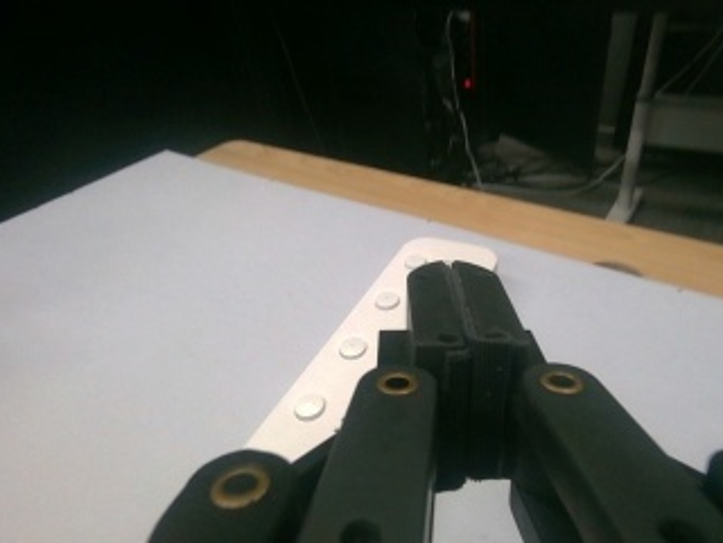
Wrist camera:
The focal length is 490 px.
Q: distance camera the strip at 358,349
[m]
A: 0.27 m
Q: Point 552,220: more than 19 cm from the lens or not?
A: Yes
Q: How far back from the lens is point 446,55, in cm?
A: 190 cm
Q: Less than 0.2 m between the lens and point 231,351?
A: No
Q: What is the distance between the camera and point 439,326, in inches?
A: 3 in
